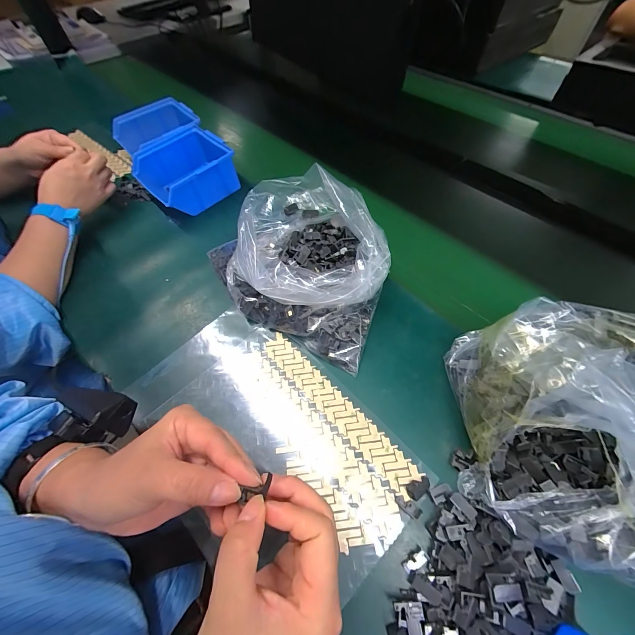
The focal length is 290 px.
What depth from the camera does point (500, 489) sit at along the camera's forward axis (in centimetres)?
23.9

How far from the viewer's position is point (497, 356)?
262 mm

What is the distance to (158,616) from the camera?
256mm

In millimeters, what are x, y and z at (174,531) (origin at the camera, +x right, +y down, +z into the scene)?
(-147, 219, 299)

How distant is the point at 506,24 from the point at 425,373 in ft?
3.155

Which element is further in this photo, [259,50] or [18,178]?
[259,50]

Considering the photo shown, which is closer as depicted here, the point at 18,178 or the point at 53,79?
the point at 18,178

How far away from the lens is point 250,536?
0.151 metres

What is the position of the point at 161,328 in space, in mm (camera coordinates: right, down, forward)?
(-199, 14, 372)

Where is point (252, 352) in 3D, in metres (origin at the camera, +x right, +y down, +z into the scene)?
(-0.079, 0.042, 0.350)

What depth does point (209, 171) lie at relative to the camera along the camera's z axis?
441 millimetres

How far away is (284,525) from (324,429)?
0.453 feet

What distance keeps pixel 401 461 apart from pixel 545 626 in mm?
140

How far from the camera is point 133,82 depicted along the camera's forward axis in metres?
0.779

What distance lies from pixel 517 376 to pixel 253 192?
334 millimetres

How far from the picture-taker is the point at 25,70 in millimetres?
717

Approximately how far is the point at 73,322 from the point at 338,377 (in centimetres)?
35.5

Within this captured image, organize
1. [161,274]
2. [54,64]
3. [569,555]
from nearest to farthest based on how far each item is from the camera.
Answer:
[569,555]
[161,274]
[54,64]

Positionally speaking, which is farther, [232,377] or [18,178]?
[18,178]

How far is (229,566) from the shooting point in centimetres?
14.3

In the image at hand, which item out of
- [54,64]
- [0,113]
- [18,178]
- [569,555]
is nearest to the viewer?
[569,555]

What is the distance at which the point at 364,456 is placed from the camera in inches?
11.15

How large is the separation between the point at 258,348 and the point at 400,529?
228mm
